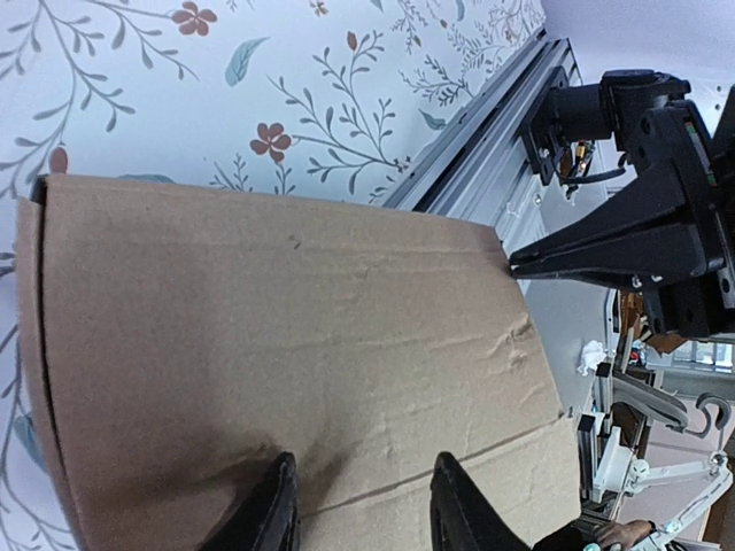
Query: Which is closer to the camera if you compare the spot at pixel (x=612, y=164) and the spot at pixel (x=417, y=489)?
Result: The spot at pixel (x=417, y=489)
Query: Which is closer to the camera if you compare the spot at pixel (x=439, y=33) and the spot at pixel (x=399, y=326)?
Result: The spot at pixel (x=399, y=326)
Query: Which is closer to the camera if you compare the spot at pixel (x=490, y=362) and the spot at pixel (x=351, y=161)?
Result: The spot at pixel (x=490, y=362)
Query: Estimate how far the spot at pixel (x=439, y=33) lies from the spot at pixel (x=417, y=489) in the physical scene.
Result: 27.1 cm
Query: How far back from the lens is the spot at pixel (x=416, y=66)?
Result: 22.1 cm
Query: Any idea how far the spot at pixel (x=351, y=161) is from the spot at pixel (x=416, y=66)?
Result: 8.9 cm
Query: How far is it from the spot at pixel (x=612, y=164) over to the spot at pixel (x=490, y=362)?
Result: 58.2 cm
